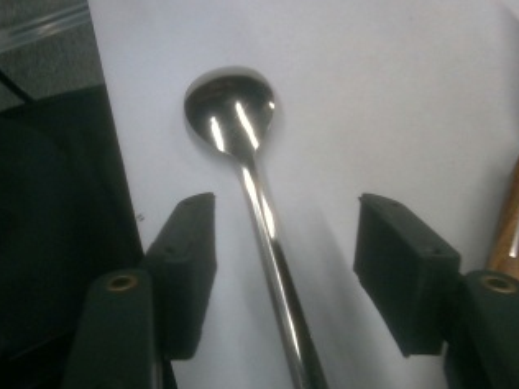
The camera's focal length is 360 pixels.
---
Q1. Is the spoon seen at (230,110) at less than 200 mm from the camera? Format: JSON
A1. {"value": true}

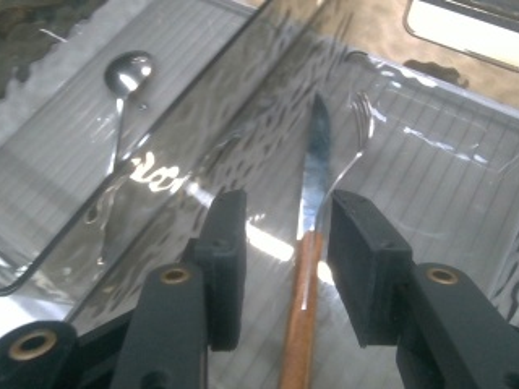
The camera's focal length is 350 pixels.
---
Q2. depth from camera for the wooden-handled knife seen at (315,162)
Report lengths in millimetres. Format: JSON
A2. {"value_mm": 231}

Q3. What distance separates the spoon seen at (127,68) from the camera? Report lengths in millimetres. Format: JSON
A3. {"value_mm": 278}

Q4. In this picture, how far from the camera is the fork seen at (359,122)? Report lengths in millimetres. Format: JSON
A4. {"value_mm": 249}

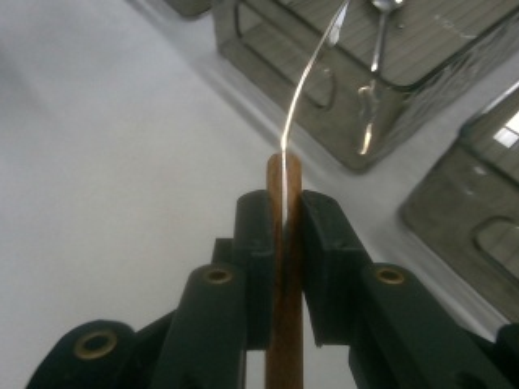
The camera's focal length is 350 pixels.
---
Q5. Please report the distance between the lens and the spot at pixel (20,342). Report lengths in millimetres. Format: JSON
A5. {"value_mm": 174}

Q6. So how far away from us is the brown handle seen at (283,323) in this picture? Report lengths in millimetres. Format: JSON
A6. {"value_mm": 82}

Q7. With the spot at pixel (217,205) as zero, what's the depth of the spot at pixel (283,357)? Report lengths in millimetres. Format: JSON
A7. {"value_mm": -134}

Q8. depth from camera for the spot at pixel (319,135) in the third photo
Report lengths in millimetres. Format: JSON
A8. {"value_mm": 224}

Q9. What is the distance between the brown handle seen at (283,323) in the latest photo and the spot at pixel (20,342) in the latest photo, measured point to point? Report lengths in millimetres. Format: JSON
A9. {"value_mm": 162}

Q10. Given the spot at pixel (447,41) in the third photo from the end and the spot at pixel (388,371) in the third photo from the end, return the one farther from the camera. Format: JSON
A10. {"value": "spot at pixel (447,41) in the third photo from the end"}

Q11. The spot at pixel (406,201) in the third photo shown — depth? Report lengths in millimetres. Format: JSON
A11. {"value_mm": 204}

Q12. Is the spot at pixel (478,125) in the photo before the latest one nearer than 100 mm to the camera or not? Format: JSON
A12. {"value": false}

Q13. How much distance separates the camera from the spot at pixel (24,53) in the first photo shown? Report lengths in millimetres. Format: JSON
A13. {"value_mm": 1099}

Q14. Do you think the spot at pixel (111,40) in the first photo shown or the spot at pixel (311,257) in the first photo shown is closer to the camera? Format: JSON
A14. {"value": "spot at pixel (311,257) in the first photo shown"}

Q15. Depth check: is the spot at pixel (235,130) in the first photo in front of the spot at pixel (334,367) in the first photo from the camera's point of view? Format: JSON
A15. {"value": false}

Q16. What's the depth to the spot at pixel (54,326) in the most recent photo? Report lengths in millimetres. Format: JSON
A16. {"value_mm": 178}

